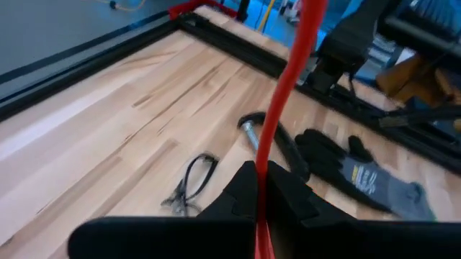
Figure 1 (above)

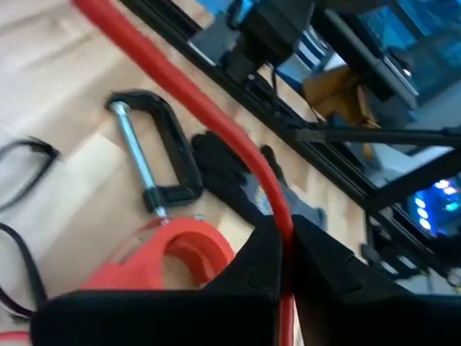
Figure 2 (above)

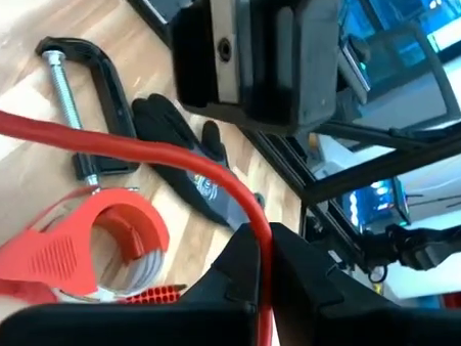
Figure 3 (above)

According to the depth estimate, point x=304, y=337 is 6.3 cm from the camera.
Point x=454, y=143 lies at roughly 49.7 cm from the camera.
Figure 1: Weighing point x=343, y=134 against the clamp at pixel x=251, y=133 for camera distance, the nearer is the clamp at pixel x=251, y=133.
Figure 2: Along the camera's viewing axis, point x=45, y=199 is 26.8 cm out.
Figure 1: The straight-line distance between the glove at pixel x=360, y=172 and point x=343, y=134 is 10.3 cm.
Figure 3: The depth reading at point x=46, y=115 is 29.9 cm.
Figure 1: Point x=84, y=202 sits 26.9 cm from the camera.
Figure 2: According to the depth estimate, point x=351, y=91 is 122.5 cm from the camera.
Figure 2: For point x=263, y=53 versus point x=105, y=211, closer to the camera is point x=105, y=211.
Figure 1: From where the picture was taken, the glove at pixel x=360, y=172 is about 39.0 cm away.
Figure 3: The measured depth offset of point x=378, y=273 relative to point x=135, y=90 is 35.1 cm.
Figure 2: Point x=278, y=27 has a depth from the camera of 41.8 cm.
